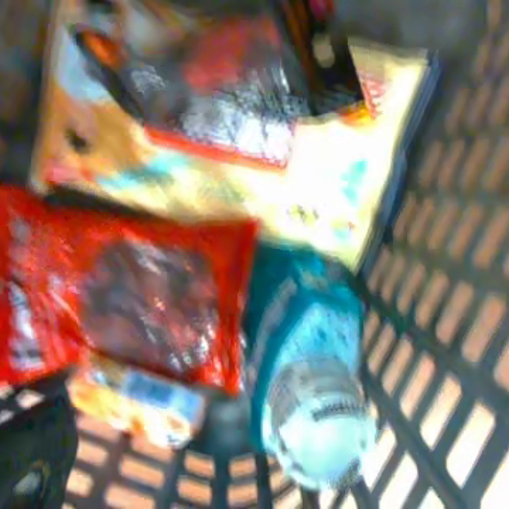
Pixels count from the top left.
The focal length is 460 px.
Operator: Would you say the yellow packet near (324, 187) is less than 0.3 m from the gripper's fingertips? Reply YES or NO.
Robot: YES
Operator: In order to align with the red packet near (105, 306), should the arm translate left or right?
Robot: Pretty sure it's left.
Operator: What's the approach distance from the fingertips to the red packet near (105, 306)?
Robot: Around 0.152 m forward.
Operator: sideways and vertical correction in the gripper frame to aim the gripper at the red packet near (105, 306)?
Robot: Go 0.113 m left and 0.070 m down.
